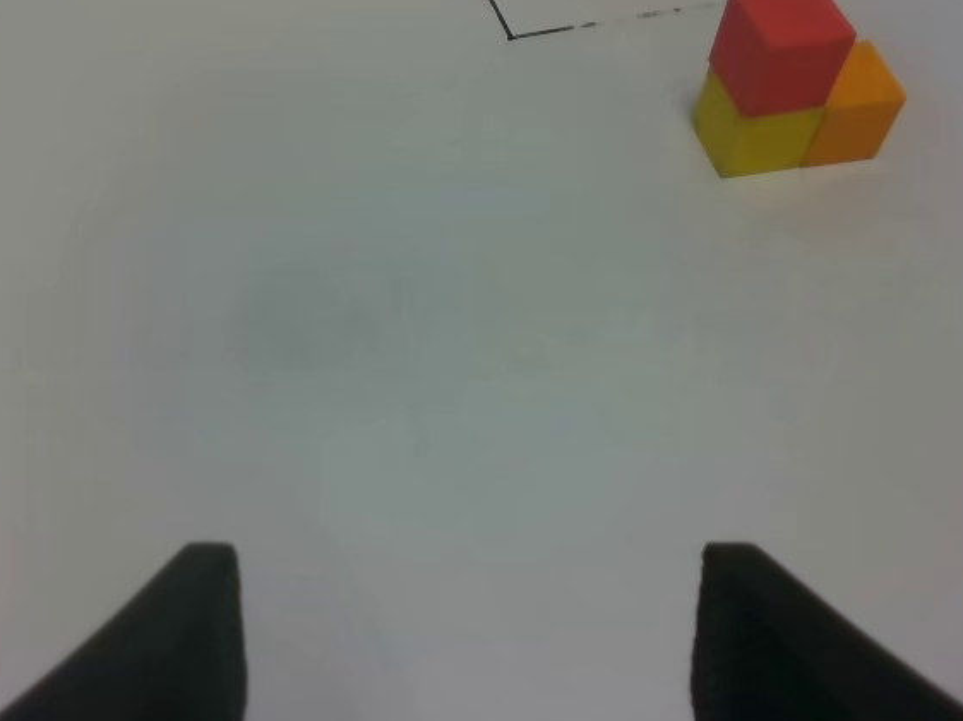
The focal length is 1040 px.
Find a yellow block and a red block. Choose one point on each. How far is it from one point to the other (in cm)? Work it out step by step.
Yellow block: at (773, 141), depth ≈ 46.0 cm
Red block: at (785, 38), depth ≈ 42.1 cm
Difference in the image plane ≈ 3.5 cm
Depth difference = 46.0 − 42.1 = 3.9 cm
Straight-line distance = √(difference in the image plane² + depth difference²) = √(3.5² + 3.9²) = 5.2 cm
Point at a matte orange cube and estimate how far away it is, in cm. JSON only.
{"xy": [864, 101], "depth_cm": 45.2}
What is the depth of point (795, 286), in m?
0.436
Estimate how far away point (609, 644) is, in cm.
33.7
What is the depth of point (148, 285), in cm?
42.5
